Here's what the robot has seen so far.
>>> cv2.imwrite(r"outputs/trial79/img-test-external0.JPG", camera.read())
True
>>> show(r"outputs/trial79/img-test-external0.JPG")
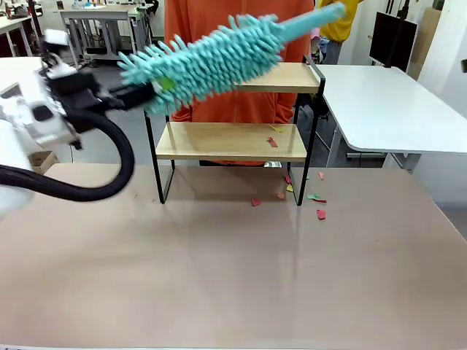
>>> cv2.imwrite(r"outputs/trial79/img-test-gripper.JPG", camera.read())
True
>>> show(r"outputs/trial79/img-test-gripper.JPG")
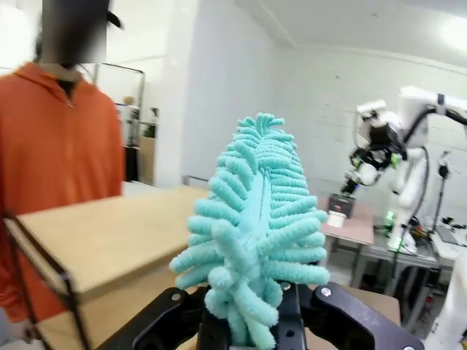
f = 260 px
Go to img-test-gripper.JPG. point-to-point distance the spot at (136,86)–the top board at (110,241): 4.43 m
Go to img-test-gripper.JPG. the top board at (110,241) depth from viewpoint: 0.26 m
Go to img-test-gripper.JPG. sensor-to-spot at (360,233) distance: 1.64 m
